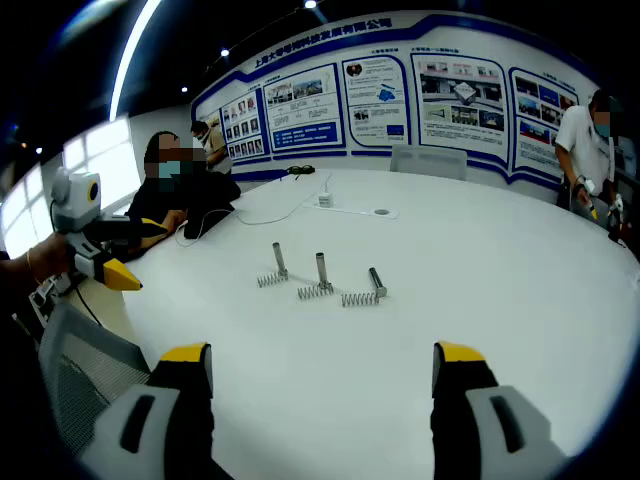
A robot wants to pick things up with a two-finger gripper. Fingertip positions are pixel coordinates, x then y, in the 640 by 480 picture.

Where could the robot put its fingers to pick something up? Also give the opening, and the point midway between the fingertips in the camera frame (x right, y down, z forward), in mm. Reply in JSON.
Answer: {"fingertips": [[308, 280], [335, 264]], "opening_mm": 52, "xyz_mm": [-2, 37, 308]}

